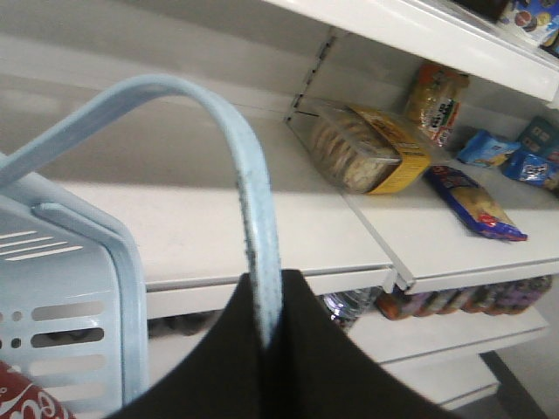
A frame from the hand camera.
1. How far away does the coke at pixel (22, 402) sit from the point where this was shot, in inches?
approximately 10.3 in
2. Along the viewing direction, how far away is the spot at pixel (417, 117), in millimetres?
approximately 858 mm
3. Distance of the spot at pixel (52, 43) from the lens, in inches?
approximately 22.0 in
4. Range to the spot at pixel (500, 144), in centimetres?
approximately 101.9 cm
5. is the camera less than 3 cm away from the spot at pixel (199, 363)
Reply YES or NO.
NO
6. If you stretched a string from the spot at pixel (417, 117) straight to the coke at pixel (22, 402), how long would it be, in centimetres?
approximately 78.8 cm
